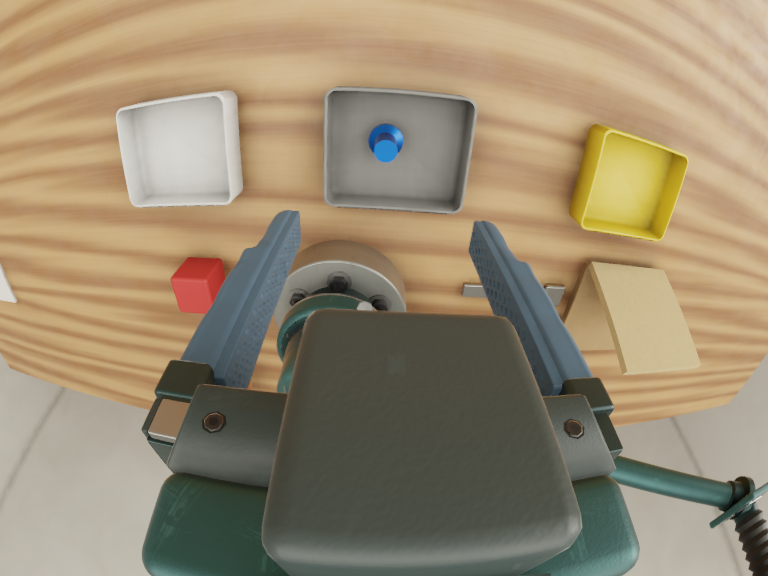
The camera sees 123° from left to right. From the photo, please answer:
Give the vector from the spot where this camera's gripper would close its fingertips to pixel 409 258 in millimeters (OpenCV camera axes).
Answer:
(27, -6, 230)

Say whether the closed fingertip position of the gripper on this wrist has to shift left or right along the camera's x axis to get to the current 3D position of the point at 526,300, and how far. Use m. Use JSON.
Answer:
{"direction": "right", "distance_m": 0.045}

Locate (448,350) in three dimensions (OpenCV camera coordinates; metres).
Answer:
(0.008, 0.008, 0.045)

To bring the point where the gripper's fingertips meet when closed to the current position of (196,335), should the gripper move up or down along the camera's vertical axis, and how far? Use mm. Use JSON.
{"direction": "down", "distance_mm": 40}

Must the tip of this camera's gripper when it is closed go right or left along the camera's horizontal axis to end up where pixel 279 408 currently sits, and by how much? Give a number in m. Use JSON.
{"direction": "left", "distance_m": 0.020}

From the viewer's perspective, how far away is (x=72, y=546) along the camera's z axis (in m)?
0.93

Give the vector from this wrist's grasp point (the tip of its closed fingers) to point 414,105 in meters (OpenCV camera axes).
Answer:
(0.027, -0.140, 0.132)

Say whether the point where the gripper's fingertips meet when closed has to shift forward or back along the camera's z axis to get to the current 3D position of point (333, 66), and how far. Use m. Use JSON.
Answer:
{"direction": "forward", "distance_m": 0.114}

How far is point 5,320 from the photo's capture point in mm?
472

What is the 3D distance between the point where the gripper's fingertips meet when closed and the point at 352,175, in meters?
0.19

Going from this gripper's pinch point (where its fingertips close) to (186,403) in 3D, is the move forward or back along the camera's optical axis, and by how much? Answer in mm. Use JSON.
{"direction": "back", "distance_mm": 99}

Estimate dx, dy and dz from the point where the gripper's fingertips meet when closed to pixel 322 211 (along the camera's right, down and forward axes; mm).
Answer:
(-65, -53, 198)

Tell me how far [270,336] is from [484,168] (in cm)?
33.9

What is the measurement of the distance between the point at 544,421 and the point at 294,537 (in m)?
0.03

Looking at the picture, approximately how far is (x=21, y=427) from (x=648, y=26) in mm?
2873

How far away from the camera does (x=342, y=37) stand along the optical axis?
265 mm

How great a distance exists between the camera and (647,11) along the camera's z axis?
0.721 feet

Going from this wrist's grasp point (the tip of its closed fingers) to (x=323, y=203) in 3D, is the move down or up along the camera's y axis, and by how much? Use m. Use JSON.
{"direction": "up", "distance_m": 0.060}

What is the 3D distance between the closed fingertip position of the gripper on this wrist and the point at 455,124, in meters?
0.20

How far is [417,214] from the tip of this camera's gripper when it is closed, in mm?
208
